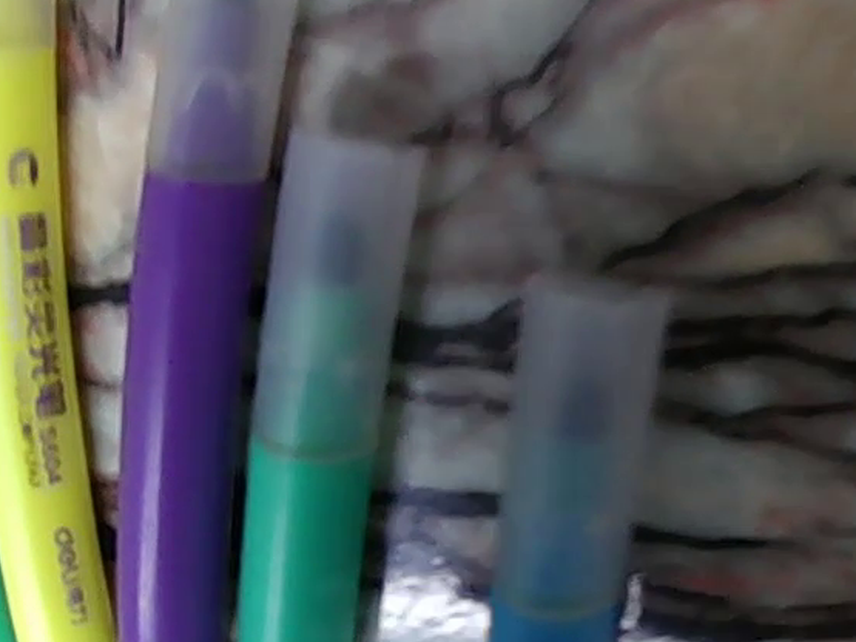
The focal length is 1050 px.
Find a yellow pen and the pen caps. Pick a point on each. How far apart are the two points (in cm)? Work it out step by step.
Yellow pen: at (19, 378), depth ~ 12.1 cm
Pen caps: at (577, 437), depth ~ 11.2 cm
Difference in the image plane ~ 7.3 cm
Depth difference = 12.1 - 11.2 = 0.9 cm
Straight-line distance = sqrt(difference in the image plane**2 + depth difference**2) = sqrt(7.3**2 + 0.9**2) = 7.4 cm
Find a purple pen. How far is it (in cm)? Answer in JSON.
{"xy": [190, 451], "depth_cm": 11.8}
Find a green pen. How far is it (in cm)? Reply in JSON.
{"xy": [301, 608], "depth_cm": 11.9}
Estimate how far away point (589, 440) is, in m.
0.11
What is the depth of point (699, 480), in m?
0.12
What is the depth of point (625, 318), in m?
0.11
